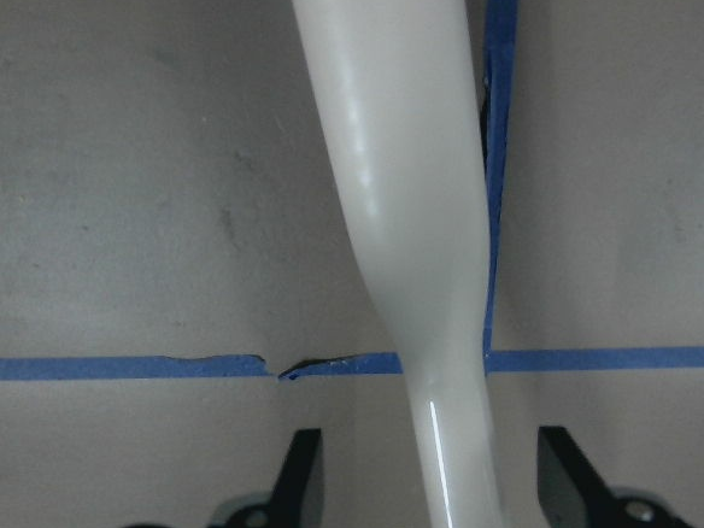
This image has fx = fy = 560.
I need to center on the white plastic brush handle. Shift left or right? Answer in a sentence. That's left.
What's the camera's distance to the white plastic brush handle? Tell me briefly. Depth: 0.13 m.
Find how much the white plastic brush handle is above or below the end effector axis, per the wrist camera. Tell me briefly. About 0.11 m up.
